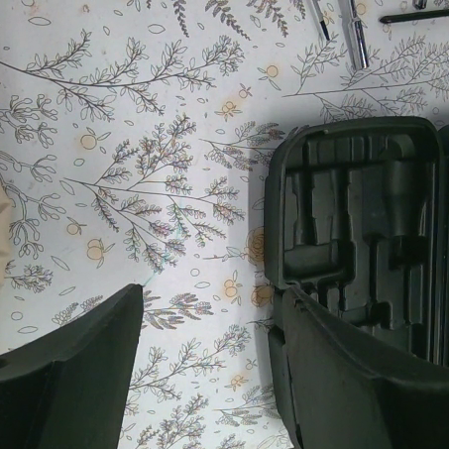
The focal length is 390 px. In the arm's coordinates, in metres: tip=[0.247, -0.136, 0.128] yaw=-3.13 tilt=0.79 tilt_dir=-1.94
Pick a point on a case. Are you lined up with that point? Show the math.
Case: at (373, 215)
Going straight down, the gripper lands at: (151, 245)
Gap right in the image ≈ 0.167 m
Gap up in the image ≈ 0.018 m
Image right, in the arm's axes = (cos(yaw), sin(yaw)) = (cos(-3.13), sin(-3.13)) = (-1.000, -0.012)
Image up, in the arm's axes = (-sin(yaw), cos(yaw)) = (0.012, -1.000)
Move = gap right × image right + gap up × image up = 0.167 × (-1.000, -0.012) + 0.018 × (0.012, -1.000) = (-0.167, -0.020) m
New position = tip + move = (0.247, -0.136) + (-0.167, -0.020) = (0.080, -0.156) m
Distance to move = √((-0.167)² + (-0.020)²) = 0.168 m
Lined up (within 0.02 m)? 0.168 ≥ 0.02, so no
